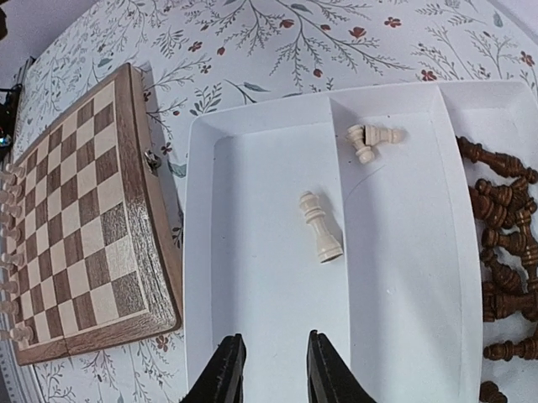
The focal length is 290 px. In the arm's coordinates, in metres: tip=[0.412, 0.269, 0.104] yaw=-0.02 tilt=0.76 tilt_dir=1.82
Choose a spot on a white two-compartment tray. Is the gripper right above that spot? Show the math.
White two-compartment tray: at (397, 304)
Going straight down, the gripper lands at: (308, 315)
Gap right in the image ≈ 0.060 m
Gap up in the image ≈ 0.003 m
Image right, in the arm's axes = (cos(yaw), sin(yaw)) = (cos(-0.02), sin(-0.02)) = (1.000, -0.020)
Image up, in the arm's axes = (-sin(yaw), cos(yaw)) = (0.020, 1.000)
Move = gap right × image right + gap up × image up = 0.060 × (1.000, -0.020) + 0.003 × (0.020, 1.000) = (0.060, 0.002) m
Goal = tip + move = (0.412, 0.269) + (0.060, 0.002) = (0.472, 0.271) m
Length of the move = √(0.060² + 0.002²) = 0.060 m
Lined up (within 0.02 m)? 0.060 ≥ 0.02, so no
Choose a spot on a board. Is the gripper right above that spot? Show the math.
Board: at (97, 277)
Going straight down, the gripper lands at: (308, 315)
Gap right in the image ≈ -0.172 m
Gap up in the image ≈ 0.023 m
Image right, in the arm's axes = (cos(yaw), sin(yaw)) = (cos(-0.02), sin(-0.02)) = (1.000, -0.020)
Image up, in the arm's axes = (-sin(yaw), cos(yaw)) = (0.020, 1.000)
Move = gap right × image right + gap up × image up = -0.172 × (1.000, -0.020) + 0.023 × (0.020, 1.000) = (-0.172, 0.026) m
Goal = tip + move = (0.412, 0.269) + (-0.172, 0.026) = (0.240, 0.295) m
Length of the move = √((-0.172)² + 0.026²) = 0.174 m
Lined up (within 0.02 m)? 0.174 ≥ 0.02, so no
